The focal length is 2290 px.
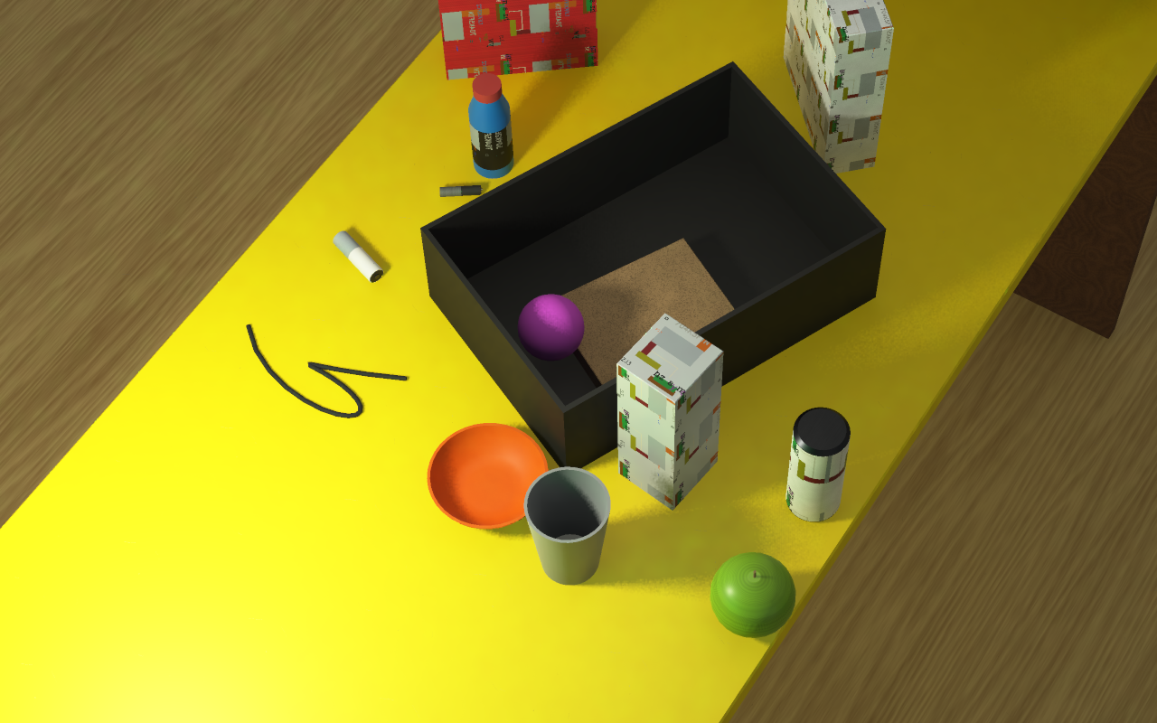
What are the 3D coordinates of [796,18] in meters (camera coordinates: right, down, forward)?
(0.231, -0.364, 2.430)

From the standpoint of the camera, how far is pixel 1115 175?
2914 mm

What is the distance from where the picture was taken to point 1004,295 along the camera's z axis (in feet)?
7.745

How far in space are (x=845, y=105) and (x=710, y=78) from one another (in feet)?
0.467

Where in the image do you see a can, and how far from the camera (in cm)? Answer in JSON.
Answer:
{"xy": [817, 464], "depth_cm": 212.2}

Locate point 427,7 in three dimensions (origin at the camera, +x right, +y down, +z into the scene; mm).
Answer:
(-234, -546, 3536)

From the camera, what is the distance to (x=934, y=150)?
2.462 metres

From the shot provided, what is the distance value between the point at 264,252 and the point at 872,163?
25.68 inches

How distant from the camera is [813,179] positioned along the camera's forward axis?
2336 mm

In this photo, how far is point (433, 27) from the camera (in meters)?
3.514

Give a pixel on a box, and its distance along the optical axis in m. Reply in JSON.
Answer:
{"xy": [669, 410], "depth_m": 2.081}

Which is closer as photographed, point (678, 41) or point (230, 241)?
point (678, 41)

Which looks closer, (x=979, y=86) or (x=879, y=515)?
(x=979, y=86)

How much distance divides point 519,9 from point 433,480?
0.543 meters

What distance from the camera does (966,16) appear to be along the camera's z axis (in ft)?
8.406

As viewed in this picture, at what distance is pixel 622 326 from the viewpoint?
7.595ft

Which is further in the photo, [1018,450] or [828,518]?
[1018,450]

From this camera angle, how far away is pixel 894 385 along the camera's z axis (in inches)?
90.64

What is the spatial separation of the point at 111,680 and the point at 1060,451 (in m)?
1.446
